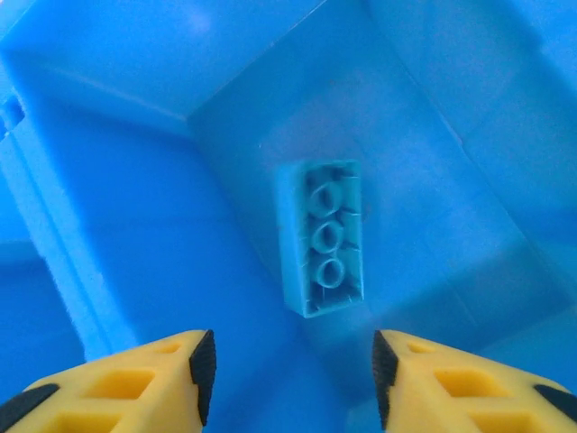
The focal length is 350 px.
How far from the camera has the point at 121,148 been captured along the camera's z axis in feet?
0.514

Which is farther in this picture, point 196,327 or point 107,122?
point 107,122

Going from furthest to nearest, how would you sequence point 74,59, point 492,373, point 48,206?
point 74,59 → point 48,206 → point 492,373

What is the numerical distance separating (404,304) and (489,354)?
46mm

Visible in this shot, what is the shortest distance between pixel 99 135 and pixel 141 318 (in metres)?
0.082

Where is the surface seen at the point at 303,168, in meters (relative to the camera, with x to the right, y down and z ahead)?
(0.005, -0.020, 0.157)

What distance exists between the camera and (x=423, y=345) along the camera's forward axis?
0.080 metres

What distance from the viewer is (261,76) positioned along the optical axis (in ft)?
0.694

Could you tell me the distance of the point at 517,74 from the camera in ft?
0.297

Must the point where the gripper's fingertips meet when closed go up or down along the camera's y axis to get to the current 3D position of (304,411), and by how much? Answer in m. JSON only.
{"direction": "down", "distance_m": 0.056}

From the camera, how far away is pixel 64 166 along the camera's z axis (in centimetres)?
12.3

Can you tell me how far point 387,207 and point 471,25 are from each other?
0.104 meters

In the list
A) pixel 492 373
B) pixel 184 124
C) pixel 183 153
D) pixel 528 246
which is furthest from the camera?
pixel 184 124

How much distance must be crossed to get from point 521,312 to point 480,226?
46mm

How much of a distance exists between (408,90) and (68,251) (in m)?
0.171

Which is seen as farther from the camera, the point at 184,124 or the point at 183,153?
the point at 184,124

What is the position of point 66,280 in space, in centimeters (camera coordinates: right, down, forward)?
(-7.6, 2.2, 11.8)

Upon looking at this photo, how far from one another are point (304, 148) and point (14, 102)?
133 mm

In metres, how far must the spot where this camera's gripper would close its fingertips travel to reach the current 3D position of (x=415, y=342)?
0.031

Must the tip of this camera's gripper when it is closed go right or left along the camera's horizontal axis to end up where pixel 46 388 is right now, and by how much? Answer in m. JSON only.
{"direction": "left", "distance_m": 0.044}

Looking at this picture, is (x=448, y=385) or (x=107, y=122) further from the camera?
(x=107, y=122)

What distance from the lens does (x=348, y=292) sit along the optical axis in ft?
0.591

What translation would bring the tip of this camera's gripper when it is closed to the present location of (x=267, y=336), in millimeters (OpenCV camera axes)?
(-12, 24, 78)

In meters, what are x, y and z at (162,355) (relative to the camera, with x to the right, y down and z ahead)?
(-0.027, 0.030, 0.074)

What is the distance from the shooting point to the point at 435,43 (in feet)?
0.427

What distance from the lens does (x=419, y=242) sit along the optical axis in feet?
0.602

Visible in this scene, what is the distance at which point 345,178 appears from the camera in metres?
0.170
